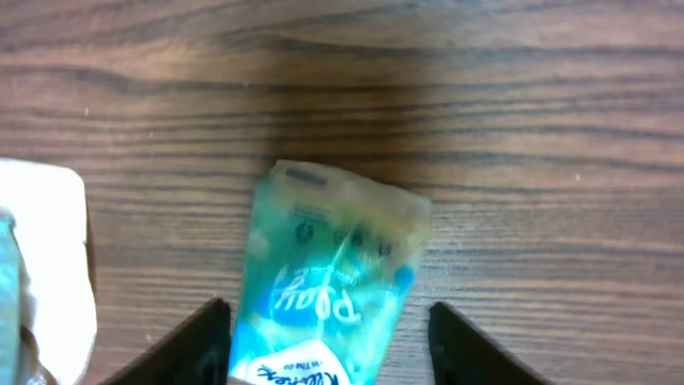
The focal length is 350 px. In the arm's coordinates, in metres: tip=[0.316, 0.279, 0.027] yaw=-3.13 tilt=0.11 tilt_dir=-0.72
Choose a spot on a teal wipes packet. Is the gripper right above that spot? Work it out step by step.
Teal wipes packet: pixel (338, 240)
Spot straight below the gripper: (338, 318)
Gap right in the picture ≈ -0.001 m
Gap up in the picture ≈ 0.021 m
Picture right, in the arm's axes = (cos(yaw), sin(yaw)) = (cos(-3.13), sin(-3.13)) = (-1.000, -0.012)
Picture up, in the arm's axes = (-sin(yaw), cos(yaw)) = (0.012, -1.000)
Move = gap right × picture right + gap up × picture up = -0.001 × (-1.000, -0.012) + 0.021 × (0.012, -1.000) = (0.001, -0.021) m
Goal = tip + move = (0.316, 0.279) + (0.001, -0.021) = (0.317, 0.258) m
Length of the move = √(0.001² + (-0.021)²) = 0.021 m
Lined up (within 0.02 m)? 0.021 ≥ 0.02, so no
